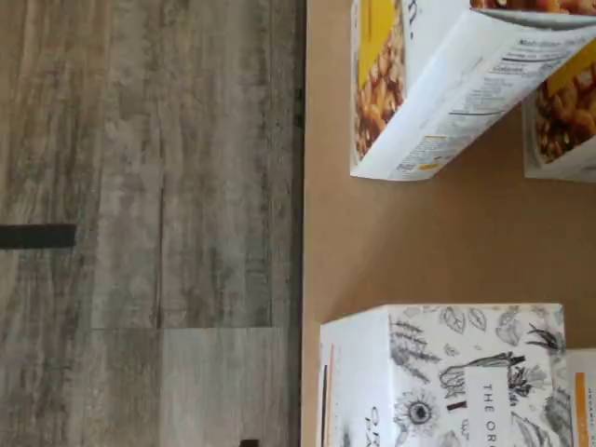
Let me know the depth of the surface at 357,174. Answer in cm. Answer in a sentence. In camera coordinates, the surface at 357,174 has a depth of 39.0 centimeters.
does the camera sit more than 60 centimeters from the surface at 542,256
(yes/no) no
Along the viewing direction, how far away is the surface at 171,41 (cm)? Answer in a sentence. Measured from the camera, the surface at 171,41 is 47.9 centimeters away.
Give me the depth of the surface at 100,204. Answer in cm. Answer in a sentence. In camera coordinates, the surface at 100,204 has a depth of 44.3 centimeters.
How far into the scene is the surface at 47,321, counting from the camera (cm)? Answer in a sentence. By my estimate, the surface at 47,321 is 42.0 centimeters from the camera.
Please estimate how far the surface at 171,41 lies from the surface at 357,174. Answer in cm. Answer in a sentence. The distance of the surface at 171,41 from the surface at 357,174 is about 21.2 centimeters.
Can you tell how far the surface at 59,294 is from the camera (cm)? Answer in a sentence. The estimated depth of the surface at 59,294 from the camera is 42.5 centimeters.
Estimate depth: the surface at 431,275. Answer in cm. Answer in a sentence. The depth of the surface at 431,275 is 38.5 centimeters.
